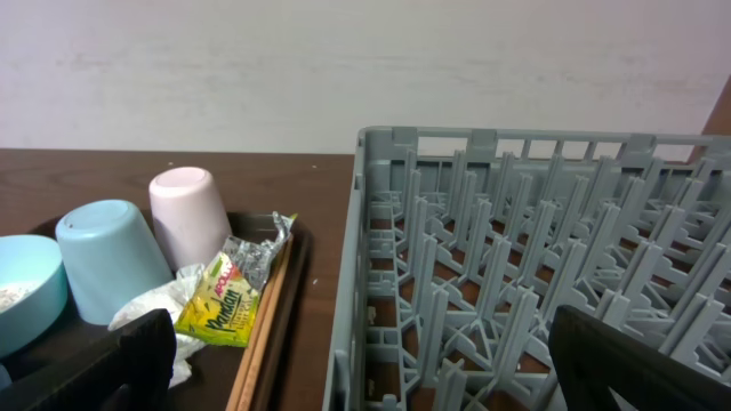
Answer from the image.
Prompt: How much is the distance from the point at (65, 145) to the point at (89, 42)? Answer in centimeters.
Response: Around 18.9 centimeters, point to point.

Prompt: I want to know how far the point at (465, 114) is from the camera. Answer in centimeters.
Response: Close to 58.0 centimeters.

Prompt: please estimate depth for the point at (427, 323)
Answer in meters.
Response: Somewhere near 0.242 meters.

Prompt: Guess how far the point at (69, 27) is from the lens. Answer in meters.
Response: About 0.526 meters.

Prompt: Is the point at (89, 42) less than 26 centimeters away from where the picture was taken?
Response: no

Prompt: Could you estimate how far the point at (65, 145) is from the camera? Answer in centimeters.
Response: Its depth is about 61.7 centimeters.

